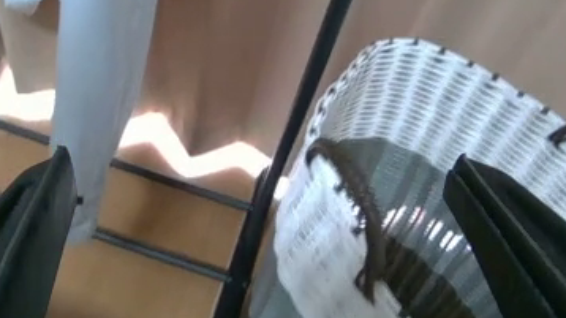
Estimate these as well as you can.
[request] Which has the larger distance to the camera, the surface at (32, 84) or the surface at (416, 177)?
[reply] surface at (32, 84)
[request] nearer the camera? the surface at (335, 233) or the surface at (144, 119)
[reply] surface at (335, 233)
[request] i need the depth for the surface at (225, 231)
(Unit: m)
[reply] 0.896
[request] how far away is the surface at (190, 204) from the camera in this shot
(Unit: m)
[reply] 0.910
[request] Give an estimate of the distance between the surface at (335, 233) and the surface at (144, 119). (Unit: m)
[reply] 0.657
[request] In this picture, how far from the camera is the surface at (543, 223), in m?
[reply] 0.109
[request] Calculate the distance from the surface at (225, 231) to the surface at (543, 223). (Unit: m)
[reply] 0.811
